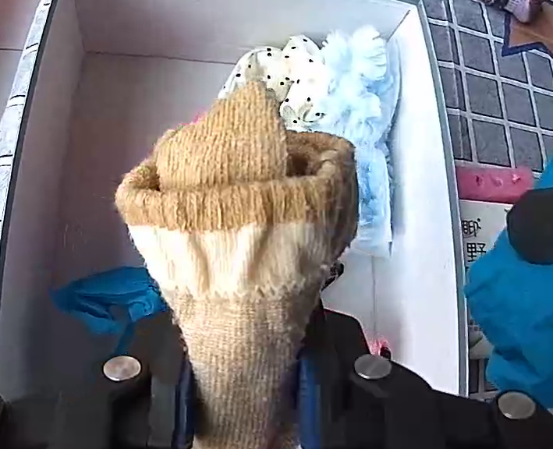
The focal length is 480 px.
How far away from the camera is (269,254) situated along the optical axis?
82 millimetres

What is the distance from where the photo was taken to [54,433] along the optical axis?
66mm

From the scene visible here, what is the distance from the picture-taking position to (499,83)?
0.373 meters

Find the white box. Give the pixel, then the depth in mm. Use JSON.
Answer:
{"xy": [438, 171], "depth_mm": 234}

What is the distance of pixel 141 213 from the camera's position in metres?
0.082

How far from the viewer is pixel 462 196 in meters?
0.288

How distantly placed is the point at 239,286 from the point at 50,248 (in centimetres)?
20.8

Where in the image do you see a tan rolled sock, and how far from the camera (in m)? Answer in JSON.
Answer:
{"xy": [243, 233], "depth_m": 0.080}

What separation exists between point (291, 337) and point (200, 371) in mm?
18

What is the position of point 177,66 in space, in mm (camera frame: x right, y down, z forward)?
(-67, -106, 307)

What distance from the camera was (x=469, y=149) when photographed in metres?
0.349

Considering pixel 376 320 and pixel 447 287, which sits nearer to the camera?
pixel 447 287

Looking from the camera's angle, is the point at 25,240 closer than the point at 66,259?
Yes

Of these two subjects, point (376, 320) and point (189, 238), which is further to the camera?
point (376, 320)

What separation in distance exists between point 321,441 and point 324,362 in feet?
0.055

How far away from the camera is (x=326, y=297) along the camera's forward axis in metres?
0.296

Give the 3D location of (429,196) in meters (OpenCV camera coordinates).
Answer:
(0.080, -0.013, 0.243)

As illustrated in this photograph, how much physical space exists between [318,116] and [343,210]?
0.583 ft

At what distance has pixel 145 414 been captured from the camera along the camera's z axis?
3.05 inches
